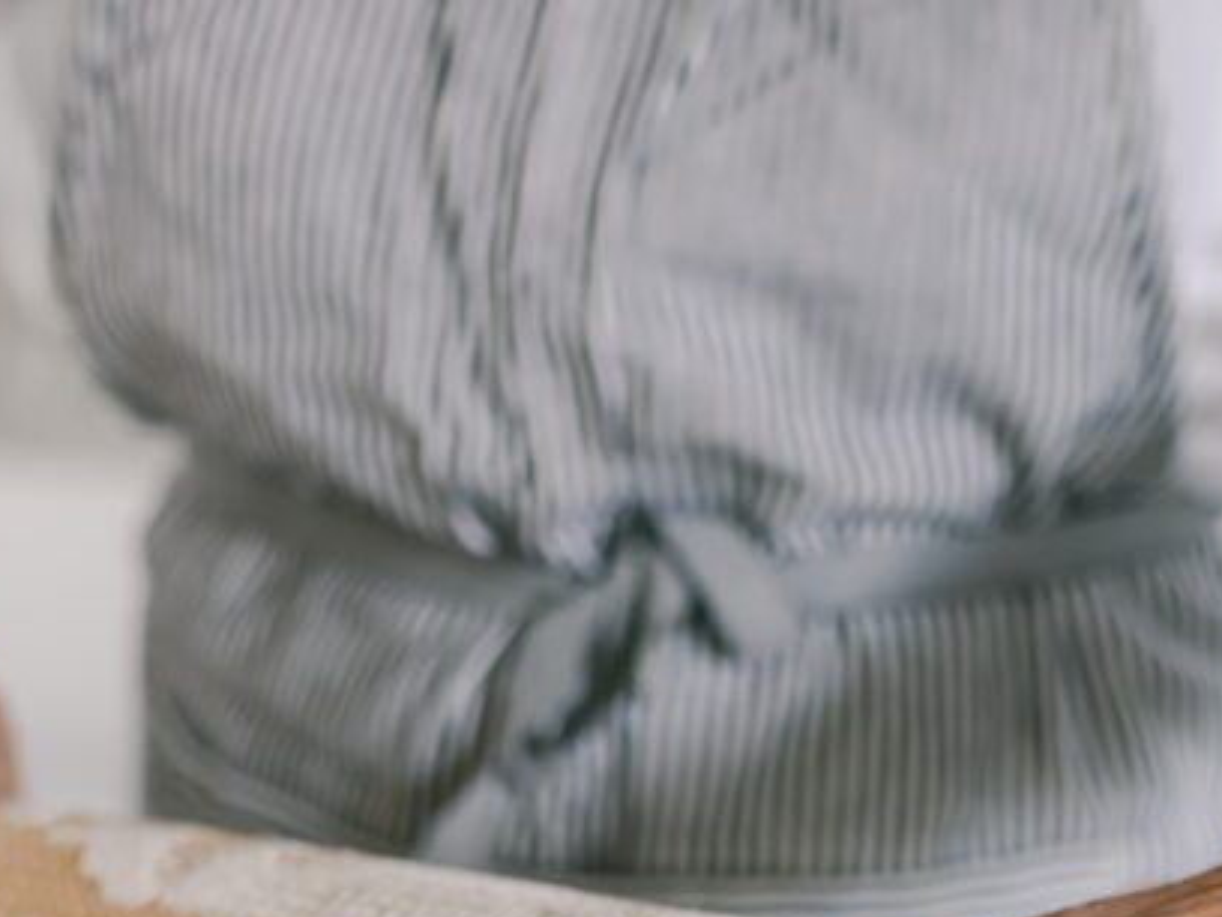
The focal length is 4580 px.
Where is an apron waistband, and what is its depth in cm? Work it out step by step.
Position in the image: (669, 600)
Edges: (181, 498), (1220, 516)
Apparent size = √((1220 − 181)² + (516 − 498)²) = 1039 px
Real size ≈ 28.9 cm
Distance = focal length × real size ÷ apparent size = 4580 × 28.9 ÷ 1039 = 127.4 cm
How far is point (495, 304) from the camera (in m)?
1.24
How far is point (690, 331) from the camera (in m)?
1.22
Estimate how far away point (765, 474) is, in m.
1.24
